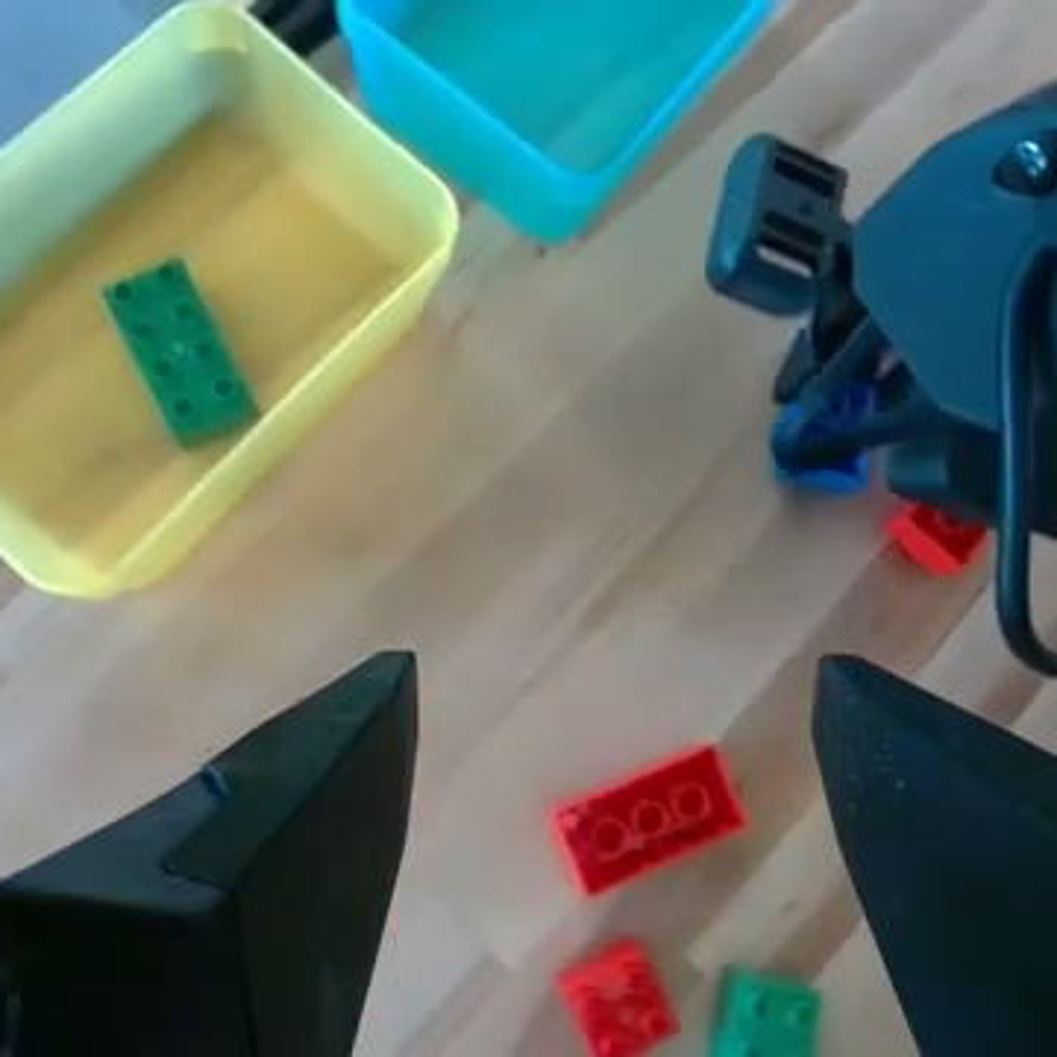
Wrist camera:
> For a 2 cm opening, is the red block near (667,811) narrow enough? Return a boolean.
False
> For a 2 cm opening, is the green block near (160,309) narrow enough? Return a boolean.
False
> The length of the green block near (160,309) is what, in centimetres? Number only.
6.5
